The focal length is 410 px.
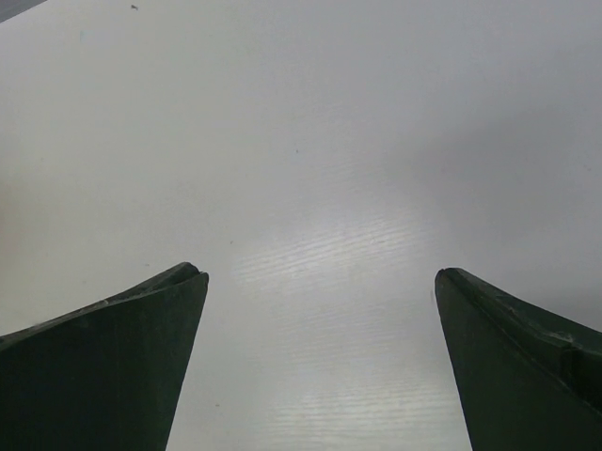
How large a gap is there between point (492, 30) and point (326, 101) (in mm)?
168

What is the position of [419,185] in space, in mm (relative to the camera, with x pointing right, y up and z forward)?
(110, 37, 369)

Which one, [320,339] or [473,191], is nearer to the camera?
[473,191]

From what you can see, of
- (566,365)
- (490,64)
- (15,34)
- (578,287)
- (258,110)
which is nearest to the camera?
(566,365)

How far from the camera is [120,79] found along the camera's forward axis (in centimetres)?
50.9

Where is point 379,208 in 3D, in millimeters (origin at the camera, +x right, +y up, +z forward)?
(74, 16, 380)

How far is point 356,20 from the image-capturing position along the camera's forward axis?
0.411m

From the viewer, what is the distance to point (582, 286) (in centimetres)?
31.5

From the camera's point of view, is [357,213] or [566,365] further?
[357,213]

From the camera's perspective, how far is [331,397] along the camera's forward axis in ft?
1.228

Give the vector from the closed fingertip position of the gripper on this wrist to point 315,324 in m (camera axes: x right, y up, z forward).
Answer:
(0.008, -0.077, 0.238)

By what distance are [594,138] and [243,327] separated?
14.28 inches

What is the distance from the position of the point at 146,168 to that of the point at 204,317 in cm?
18.6

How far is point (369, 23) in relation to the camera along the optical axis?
0.406 meters

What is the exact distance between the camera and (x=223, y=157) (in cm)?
44.5

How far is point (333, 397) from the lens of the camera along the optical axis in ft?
1.227

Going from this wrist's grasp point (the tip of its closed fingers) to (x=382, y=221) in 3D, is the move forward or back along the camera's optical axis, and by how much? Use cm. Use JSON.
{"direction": "forward", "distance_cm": 22.8}

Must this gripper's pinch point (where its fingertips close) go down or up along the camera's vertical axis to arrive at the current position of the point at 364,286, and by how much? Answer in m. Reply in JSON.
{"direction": "down", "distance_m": 0.039}

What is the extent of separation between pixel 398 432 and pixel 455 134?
0.272 m

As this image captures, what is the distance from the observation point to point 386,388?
0.358 metres

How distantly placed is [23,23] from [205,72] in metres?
0.319

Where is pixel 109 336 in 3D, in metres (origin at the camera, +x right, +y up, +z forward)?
(-0.040, -0.024, 0.088)

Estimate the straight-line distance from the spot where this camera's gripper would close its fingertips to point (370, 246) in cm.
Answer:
23.6

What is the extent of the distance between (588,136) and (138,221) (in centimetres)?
45.8

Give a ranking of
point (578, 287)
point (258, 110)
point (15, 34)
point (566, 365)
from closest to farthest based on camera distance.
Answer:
point (566, 365), point (578, 287), point (258, 110), point (15, 34)

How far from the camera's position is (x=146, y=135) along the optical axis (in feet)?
1.589

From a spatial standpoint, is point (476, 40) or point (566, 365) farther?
point (476, 40)
